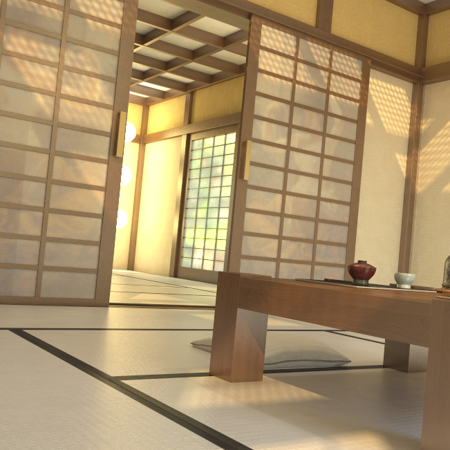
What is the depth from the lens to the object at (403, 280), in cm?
218.5
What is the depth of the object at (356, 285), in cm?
216.1
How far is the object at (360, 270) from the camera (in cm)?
212.9
